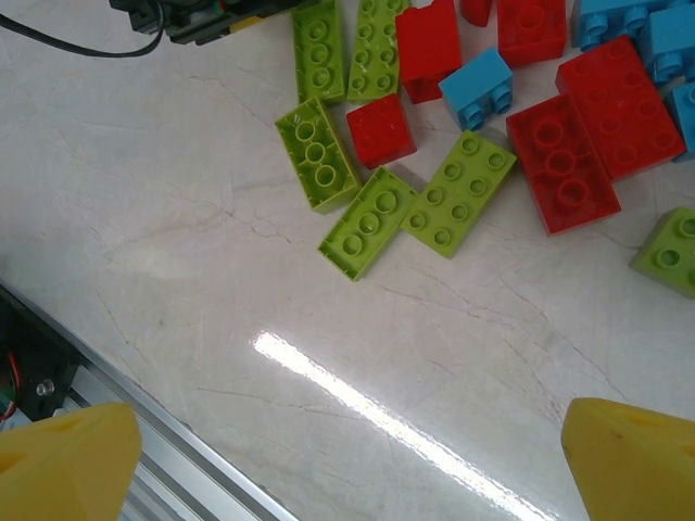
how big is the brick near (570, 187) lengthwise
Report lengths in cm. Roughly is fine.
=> About 6 centimeters.
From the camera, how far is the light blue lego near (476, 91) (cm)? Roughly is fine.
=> About 21 centimeters.
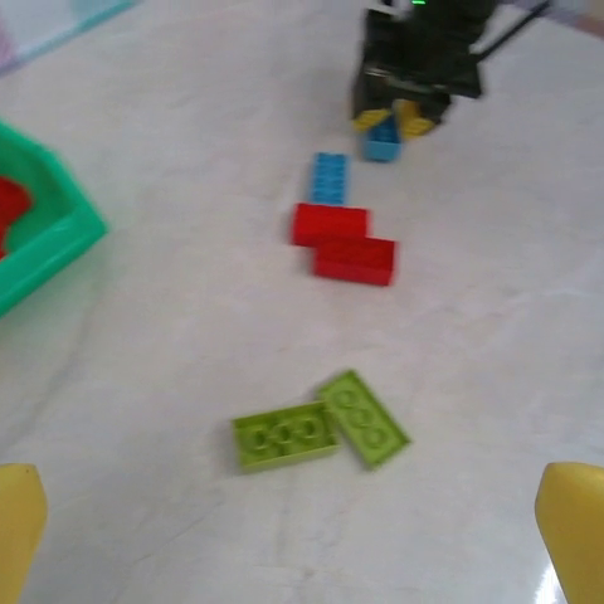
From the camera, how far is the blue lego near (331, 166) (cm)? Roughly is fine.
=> About 44 centimeters.
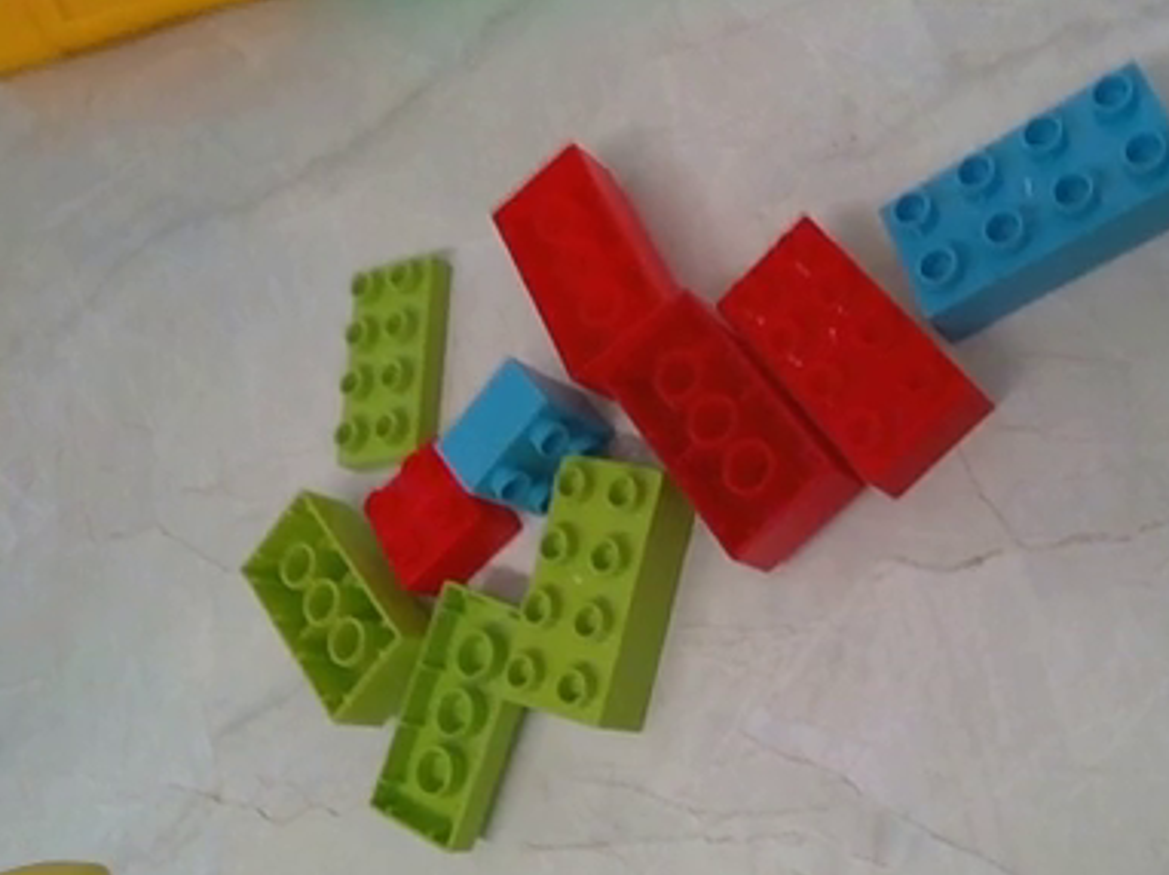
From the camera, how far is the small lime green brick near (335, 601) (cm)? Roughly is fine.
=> About 33 centimeters.
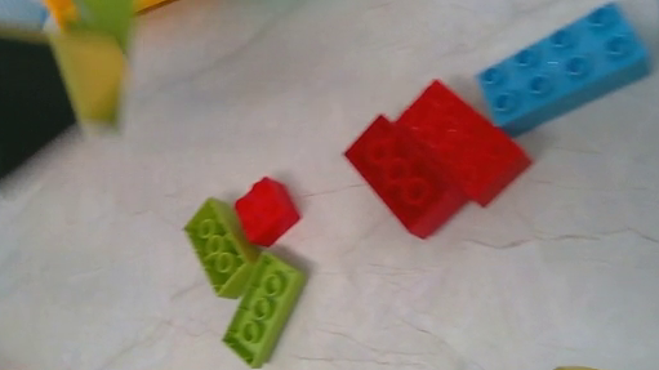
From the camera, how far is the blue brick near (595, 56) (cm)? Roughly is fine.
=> About 22 centimeters.
